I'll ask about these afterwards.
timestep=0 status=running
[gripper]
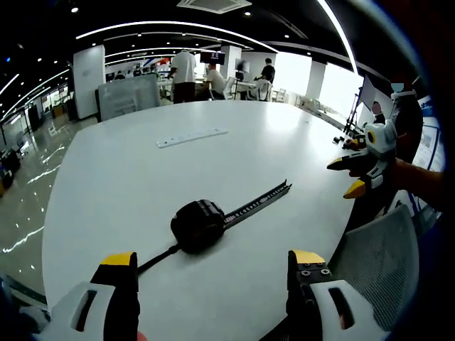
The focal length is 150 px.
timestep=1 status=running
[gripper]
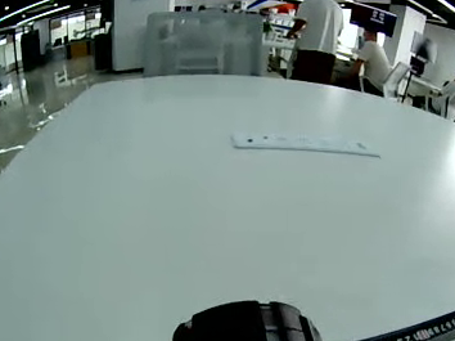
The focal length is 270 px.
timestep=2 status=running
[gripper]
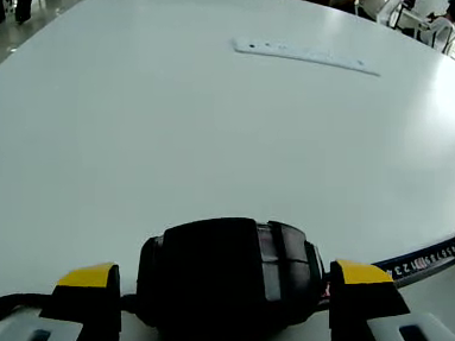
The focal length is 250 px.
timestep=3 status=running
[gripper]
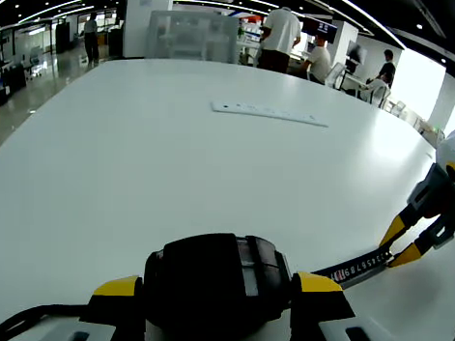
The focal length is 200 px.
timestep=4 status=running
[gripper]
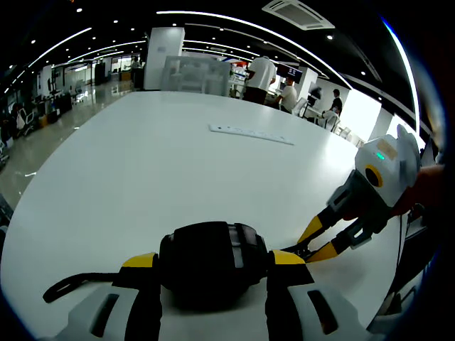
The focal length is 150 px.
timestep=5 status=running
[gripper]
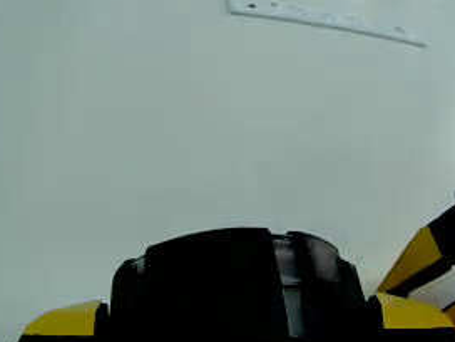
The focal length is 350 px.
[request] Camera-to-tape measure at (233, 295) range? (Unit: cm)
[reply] 7.9 cm or so.
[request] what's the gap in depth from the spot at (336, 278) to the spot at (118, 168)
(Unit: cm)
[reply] Approximately 11.2 cm.
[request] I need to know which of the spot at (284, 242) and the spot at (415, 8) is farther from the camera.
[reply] The spot at (415, 8) is more distant.
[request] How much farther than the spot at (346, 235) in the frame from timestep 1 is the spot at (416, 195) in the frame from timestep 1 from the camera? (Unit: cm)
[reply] 9.5 cm, approximately.
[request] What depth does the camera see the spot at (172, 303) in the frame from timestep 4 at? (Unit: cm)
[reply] Around 10.4 cm.
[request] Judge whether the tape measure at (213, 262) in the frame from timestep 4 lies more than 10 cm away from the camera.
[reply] no
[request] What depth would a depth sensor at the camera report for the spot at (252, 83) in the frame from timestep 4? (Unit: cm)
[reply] Somewhere near 257.0 cm.
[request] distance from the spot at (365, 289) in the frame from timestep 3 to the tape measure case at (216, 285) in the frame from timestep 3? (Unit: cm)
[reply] Estimated: 18.9 cm.
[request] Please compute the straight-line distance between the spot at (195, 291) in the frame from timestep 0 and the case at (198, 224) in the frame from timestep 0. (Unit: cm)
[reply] ~11.2 cm
